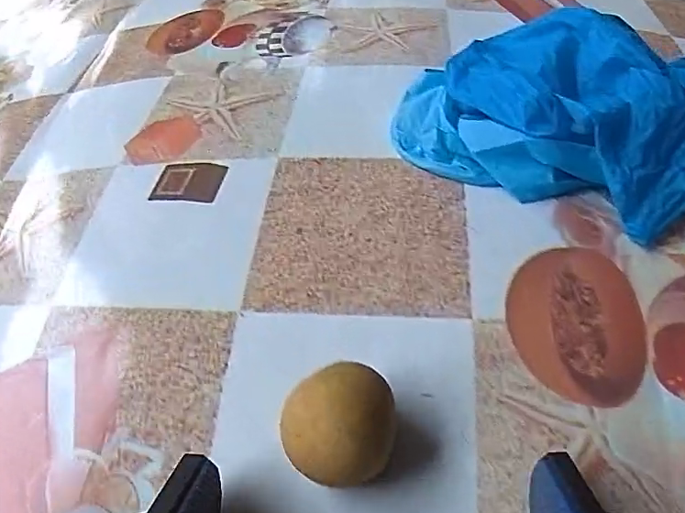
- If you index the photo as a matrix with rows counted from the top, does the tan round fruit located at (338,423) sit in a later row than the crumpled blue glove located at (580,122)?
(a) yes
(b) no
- a
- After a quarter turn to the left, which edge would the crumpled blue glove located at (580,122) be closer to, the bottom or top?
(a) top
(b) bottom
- a
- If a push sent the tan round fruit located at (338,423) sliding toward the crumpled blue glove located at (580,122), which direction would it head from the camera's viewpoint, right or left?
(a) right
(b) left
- a
